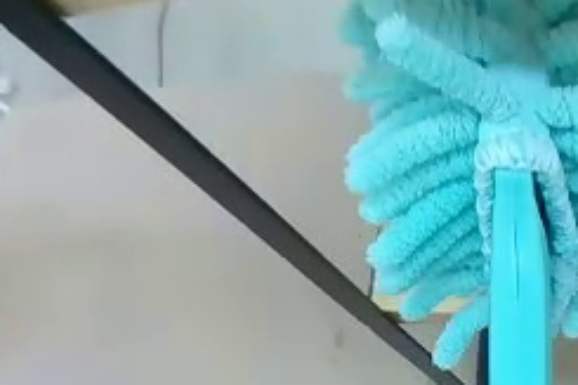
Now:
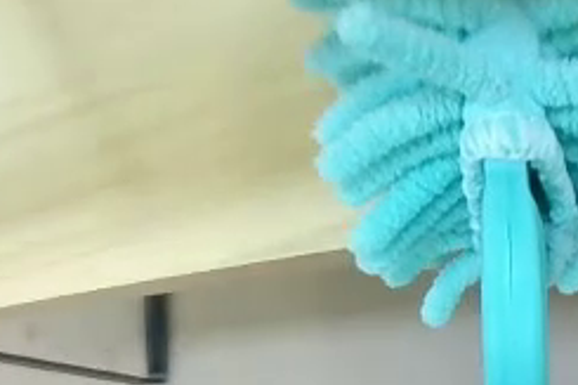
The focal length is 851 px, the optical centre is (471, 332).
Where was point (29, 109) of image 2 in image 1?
hidden
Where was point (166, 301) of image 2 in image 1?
hidden
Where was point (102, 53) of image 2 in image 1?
out of view
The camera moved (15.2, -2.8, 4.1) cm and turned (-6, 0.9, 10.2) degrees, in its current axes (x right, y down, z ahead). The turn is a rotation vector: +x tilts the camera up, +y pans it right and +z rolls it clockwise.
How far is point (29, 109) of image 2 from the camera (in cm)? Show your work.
Match in image 1: hidden, so can't triangulate
Depth by eye ≈ 23.4 cm
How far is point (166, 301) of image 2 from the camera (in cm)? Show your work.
Match in image 1: hidden, so can't triangulate
Depth by eye ≈ 39.9 cm
